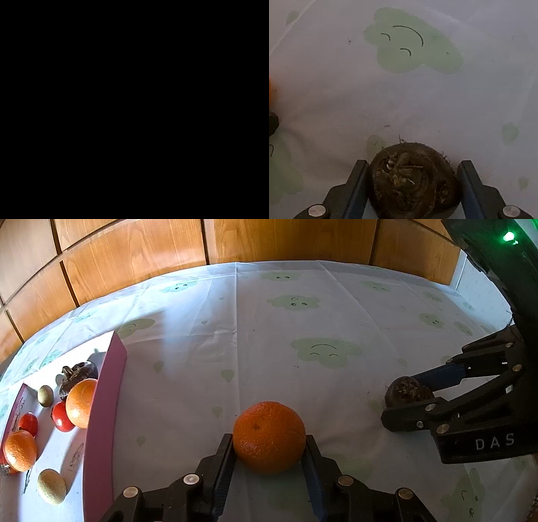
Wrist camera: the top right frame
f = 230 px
1. How long would a straight line from the surface at (483,98) to the dark brown fruit @ (414,195) be in cm? Leave out the unit.
7.1
2. How long would a straight line from the surface at (517,75) to the surface at (306,142) be in cm? Leave out the unit.
13.5
3. How long would a straight line from the surface at (344,3) to the surface at (401,38) be in cm? Leave out the unit.
5.4
4. How long would a straight line from the surface at (537,199) to the surface at (362,141) be in cm? Leave out the unit.
10.8
